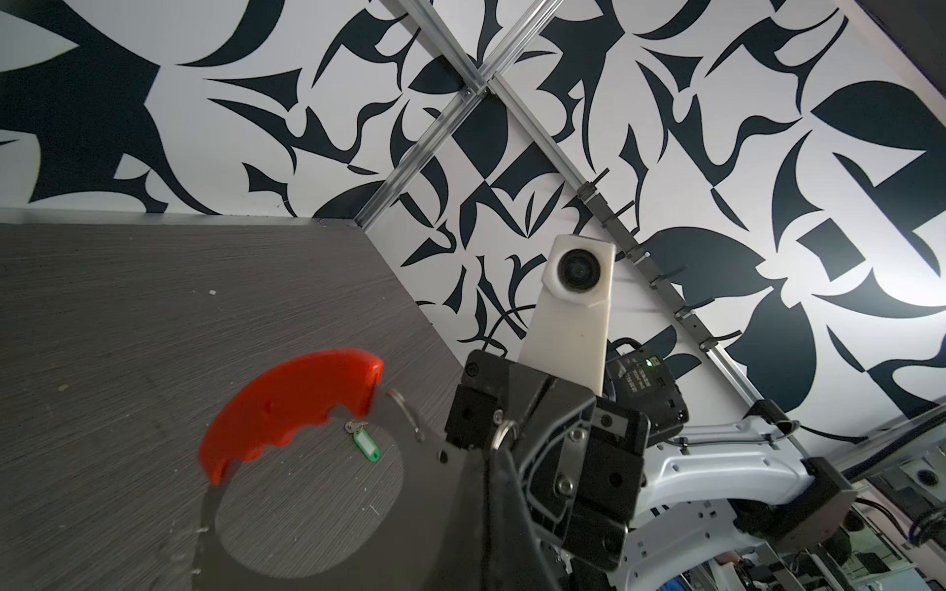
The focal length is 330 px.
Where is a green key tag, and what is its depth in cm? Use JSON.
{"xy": [366, 444], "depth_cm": 46.1}
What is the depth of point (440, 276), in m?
0.827
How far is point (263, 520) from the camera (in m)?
0.326
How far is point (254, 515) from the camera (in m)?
0.323
